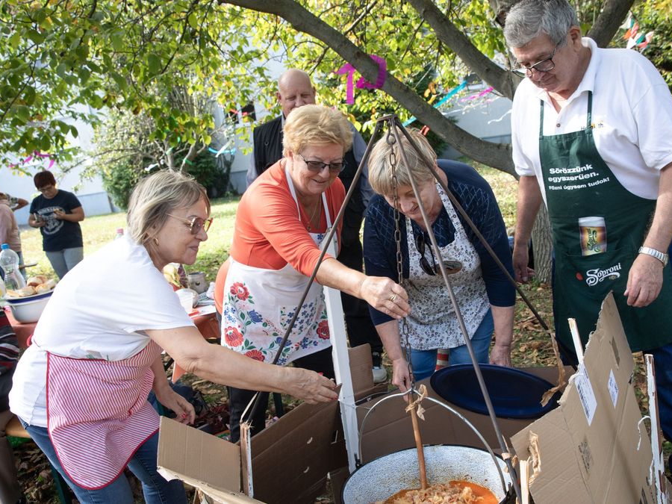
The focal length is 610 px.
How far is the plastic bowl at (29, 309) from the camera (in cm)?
349.4
